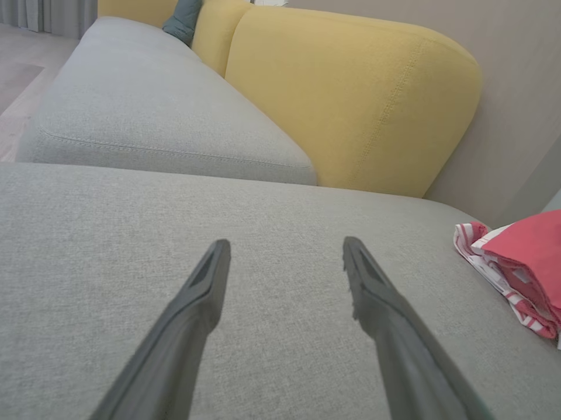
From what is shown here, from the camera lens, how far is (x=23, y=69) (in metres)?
1.607

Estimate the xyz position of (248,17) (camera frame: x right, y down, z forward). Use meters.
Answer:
(-0.139, -0.845, 1.268)

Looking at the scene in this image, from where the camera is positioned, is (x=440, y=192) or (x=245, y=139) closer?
(x=245, y=139)

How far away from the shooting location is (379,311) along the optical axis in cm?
7.4

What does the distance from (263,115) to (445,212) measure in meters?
0.562

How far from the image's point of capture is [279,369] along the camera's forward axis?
0.167m

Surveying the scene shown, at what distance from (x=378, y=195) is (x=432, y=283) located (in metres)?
0.263

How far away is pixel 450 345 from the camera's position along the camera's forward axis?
22.7 cm

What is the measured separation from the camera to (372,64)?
61.2cm

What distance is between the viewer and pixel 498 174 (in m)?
0.665

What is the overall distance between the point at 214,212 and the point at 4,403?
0.203 meters

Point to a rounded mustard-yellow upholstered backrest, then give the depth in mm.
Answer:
(354, 99), 649 mm

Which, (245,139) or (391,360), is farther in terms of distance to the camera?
(245,139)

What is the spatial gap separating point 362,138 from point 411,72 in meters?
0.156

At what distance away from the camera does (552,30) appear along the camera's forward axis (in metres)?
0.583

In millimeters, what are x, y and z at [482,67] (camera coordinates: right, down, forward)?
(511, -362, 710)

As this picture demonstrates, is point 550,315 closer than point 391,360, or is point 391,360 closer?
point 391,360

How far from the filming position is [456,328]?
0.248 metres
